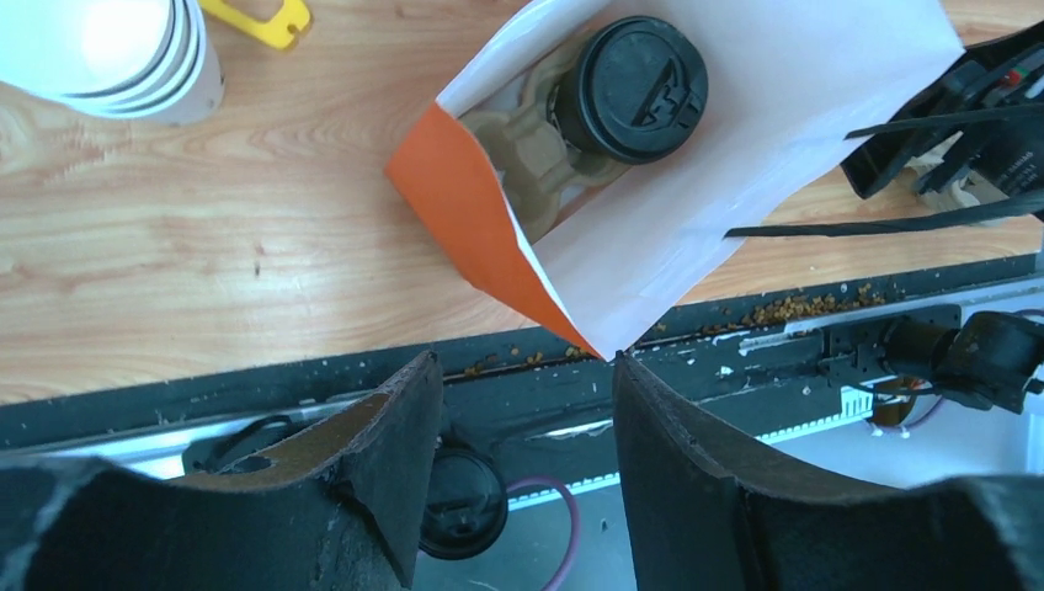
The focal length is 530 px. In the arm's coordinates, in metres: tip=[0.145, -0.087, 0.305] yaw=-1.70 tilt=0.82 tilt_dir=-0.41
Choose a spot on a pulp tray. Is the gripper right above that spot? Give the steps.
Pulp tray: at (530, 166)
Where the gripper would land: (420, 279)
Offset right in the picture ~ 0.079 m
Offset up in the picture ~ 0.090 m
Picture right, in the arm's axes = (cos(yaw), sin(yaw)) = (cos(-1.70), sin(-1.70)) = (-0.129, -0.992)
Picture up, in the arm's axes = (-sin(yaw), cos(yaw)) = (0.992, -0.129)
Move = offset right * picture right + offset up * picture up = 0.079 * (-0.129, -0.992) + 0.090 * (0.992, -0.129) = (0.079, -0.090) m
New position = tip + move = (0.145, -0.087) + (0.079, -0.090) = (0.224, -0.177) m
Length of the move = sqrt(0.079**2 + (-0.090)**2) = 0.120 m
Lined up (within 0.02 m)? 0.120 >= 0.02, so no
